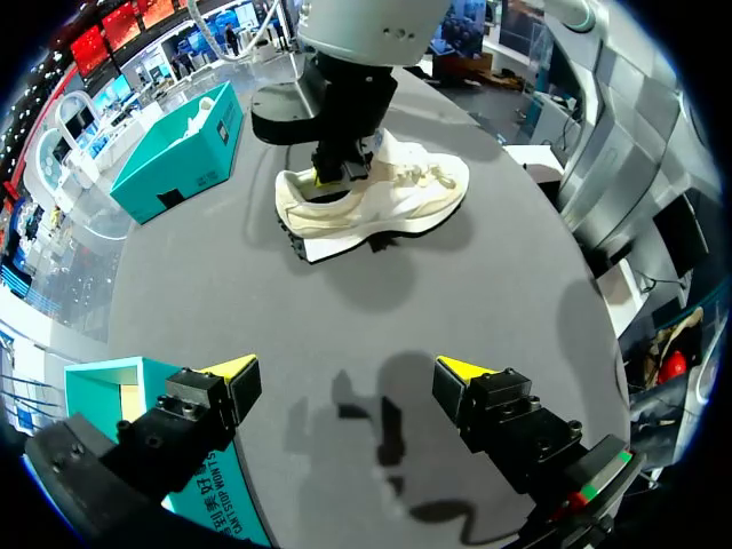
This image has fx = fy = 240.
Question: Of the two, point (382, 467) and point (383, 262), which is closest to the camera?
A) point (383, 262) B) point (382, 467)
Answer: B) point (382, 467)

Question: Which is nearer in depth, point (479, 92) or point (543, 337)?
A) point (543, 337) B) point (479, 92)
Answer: A) point (543, 337)

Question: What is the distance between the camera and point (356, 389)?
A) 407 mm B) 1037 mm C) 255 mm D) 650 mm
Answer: C) 255 mm

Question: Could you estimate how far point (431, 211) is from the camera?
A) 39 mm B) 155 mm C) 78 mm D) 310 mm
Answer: D) 310 mm

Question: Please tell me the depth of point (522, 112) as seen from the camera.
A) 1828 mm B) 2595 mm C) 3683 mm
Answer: A) 1828 mm

